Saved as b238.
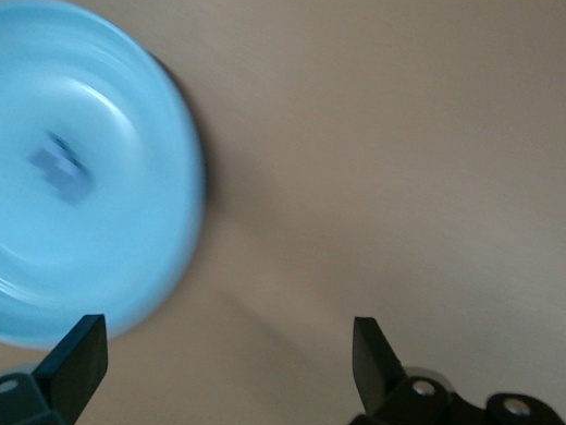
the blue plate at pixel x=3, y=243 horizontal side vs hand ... left
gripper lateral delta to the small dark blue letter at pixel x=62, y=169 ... left by 10.7 cm
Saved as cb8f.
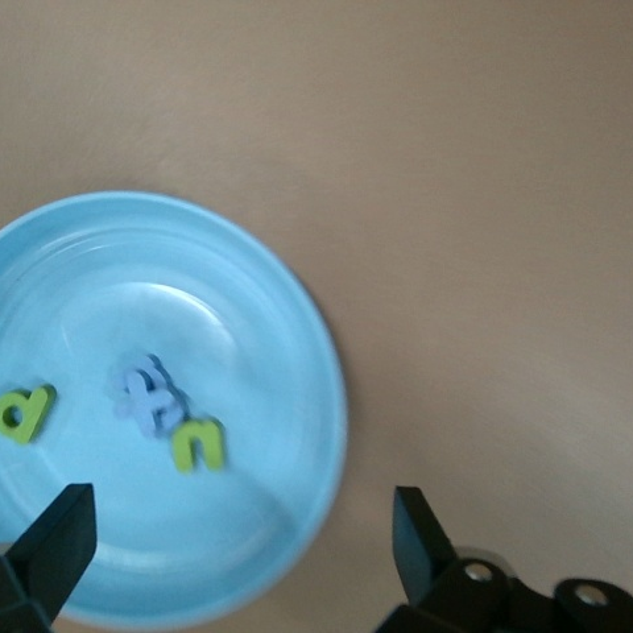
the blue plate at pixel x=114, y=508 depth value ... 25.4 cm
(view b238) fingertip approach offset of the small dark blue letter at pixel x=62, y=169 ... 9.6 cm
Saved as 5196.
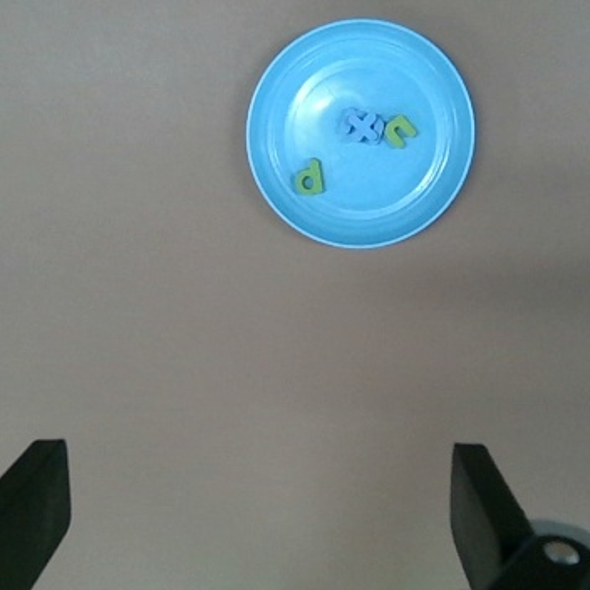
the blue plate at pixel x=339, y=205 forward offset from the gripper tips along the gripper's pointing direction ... 44.3 cm
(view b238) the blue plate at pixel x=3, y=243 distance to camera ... 26.5 cm
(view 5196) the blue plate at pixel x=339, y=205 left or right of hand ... right
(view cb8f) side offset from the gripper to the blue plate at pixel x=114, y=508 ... left by 7.1 cm
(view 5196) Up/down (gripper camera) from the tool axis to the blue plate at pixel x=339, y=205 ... up
